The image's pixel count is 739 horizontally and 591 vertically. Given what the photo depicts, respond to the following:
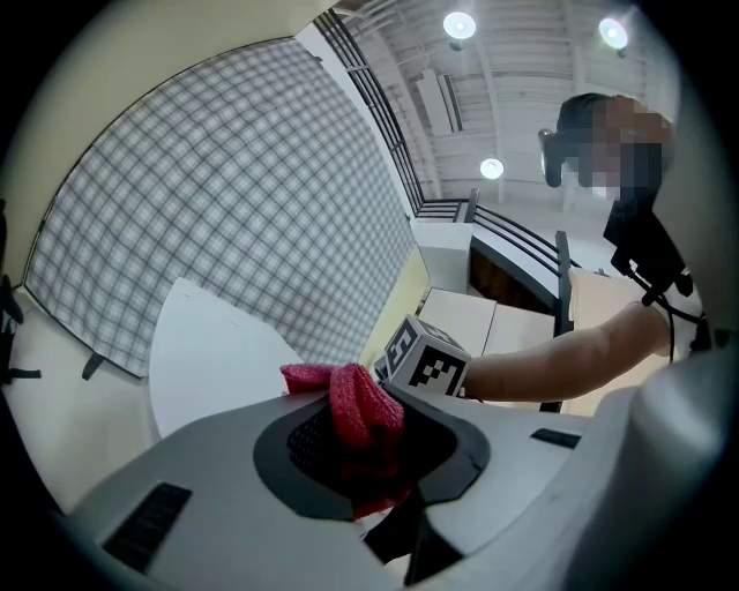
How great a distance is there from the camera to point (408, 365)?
14.7 centimetres

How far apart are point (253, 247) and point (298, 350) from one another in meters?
0.567

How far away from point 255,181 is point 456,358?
32.82 inches

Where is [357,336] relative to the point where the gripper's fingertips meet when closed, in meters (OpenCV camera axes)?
(-0.099, 0.269, 1.183)

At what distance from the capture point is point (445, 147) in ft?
10.945

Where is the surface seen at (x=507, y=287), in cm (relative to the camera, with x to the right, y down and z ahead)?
(226.0, -9.7, 243.2)

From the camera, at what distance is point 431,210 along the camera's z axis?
10.732 ft

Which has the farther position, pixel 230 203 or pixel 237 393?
pixel 230 203

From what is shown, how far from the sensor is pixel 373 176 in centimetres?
102.9

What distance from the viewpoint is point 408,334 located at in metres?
0.176

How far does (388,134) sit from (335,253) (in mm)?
2682

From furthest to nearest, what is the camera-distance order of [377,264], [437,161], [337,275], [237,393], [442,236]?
[437,161] > [442,236] > [377,264] > [337,275] > [237,393]

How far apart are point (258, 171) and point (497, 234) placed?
3.109m

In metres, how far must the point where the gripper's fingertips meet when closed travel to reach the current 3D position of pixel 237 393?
0.226

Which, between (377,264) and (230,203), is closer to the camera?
(230,203)

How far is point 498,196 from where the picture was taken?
3.677 metres

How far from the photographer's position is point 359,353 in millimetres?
1371

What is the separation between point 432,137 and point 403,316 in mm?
4434

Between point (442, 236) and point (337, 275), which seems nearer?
point (337, 275)

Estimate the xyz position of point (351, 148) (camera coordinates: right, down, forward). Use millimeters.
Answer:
(-103, -838, 831)

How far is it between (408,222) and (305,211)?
1.054 meters

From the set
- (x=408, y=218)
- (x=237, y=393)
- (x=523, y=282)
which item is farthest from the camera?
(x=523, y=282)

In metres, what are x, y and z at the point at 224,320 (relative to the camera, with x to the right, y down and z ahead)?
(-0.375, 0.069, 0.375)

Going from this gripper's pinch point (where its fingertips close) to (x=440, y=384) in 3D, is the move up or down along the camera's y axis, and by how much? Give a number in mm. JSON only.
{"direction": "down", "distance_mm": 32}

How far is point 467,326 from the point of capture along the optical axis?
1869mm

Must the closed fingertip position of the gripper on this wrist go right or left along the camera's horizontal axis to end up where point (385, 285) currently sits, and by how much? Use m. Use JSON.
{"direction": "right", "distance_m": 0.122}

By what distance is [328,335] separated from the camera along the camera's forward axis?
1.048 meters
